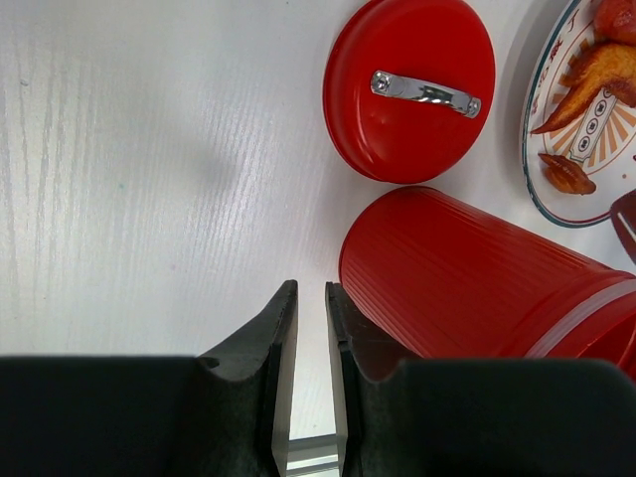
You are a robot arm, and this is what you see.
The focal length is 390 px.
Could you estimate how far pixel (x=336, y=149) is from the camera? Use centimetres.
23.5cm
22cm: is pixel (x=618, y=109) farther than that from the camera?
Yes
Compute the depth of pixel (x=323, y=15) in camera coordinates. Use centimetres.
20.2cm
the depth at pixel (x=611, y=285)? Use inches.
6.0in
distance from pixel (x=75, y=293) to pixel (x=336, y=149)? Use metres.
0.168m
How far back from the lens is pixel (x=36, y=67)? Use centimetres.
16.6cm
